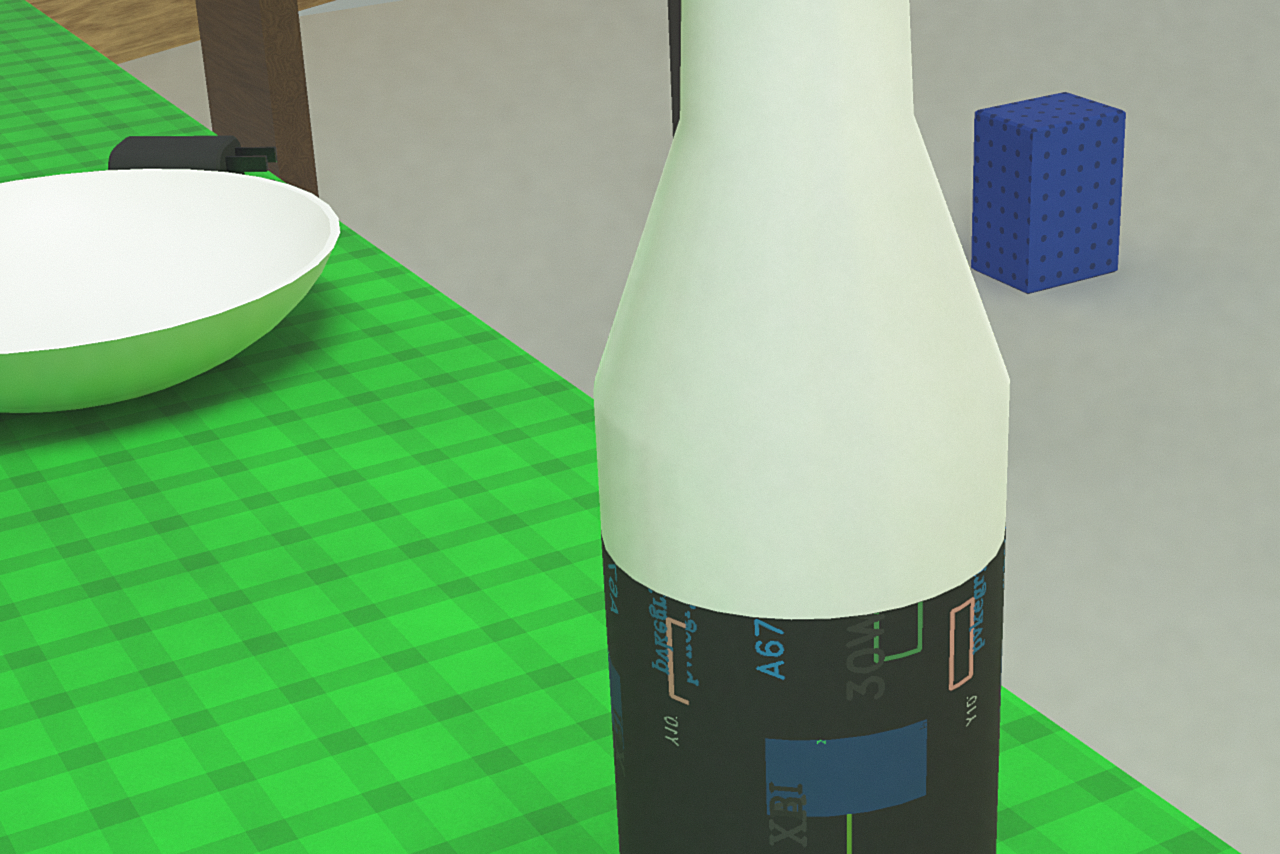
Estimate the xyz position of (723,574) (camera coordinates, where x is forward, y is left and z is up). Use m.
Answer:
(0.285, -0.011, -0.020)

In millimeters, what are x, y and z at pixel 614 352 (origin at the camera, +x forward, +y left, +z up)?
(294, 4, 10)

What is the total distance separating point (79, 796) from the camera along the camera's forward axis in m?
0.460

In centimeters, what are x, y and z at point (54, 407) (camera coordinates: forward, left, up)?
(63.9, 17.9, 0.6)

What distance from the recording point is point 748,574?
284 millimetres

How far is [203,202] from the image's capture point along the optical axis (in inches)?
29.80

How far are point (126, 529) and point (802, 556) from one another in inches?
13.51

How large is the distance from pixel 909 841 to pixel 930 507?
2.10 inches

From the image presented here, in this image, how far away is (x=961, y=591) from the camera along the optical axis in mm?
292

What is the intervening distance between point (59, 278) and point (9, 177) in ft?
0.580

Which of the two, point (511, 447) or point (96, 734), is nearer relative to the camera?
point (96, 734)

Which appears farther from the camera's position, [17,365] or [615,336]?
[17,365]

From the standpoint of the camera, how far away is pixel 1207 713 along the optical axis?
211.0cm

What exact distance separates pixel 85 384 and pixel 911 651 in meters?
0.391

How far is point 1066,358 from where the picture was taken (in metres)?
2.978

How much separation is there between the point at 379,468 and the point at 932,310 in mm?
352

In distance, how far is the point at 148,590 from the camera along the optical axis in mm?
548

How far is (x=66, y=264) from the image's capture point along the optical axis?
2.468ft

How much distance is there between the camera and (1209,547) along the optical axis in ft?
7.990

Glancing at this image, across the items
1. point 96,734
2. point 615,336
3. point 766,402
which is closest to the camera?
point 766,402

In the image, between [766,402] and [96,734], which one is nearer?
[766,402]

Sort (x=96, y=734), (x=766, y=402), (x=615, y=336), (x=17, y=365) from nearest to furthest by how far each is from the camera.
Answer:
(x=766, y=402), (x=615, y=336), (x=96, y=734), (x=17, y=365)

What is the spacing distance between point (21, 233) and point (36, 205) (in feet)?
0.040
